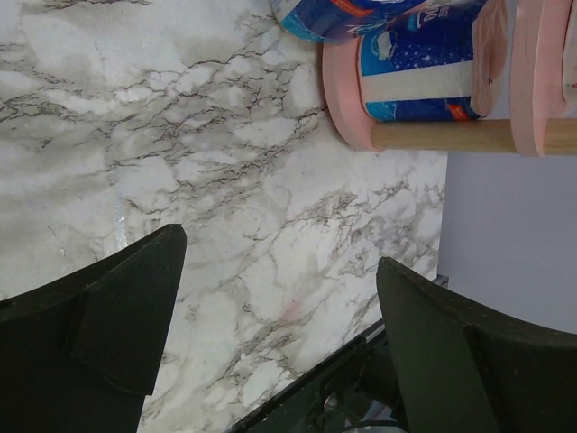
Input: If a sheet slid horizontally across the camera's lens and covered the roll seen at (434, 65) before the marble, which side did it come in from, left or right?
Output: right
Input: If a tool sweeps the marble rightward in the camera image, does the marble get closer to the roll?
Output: yes
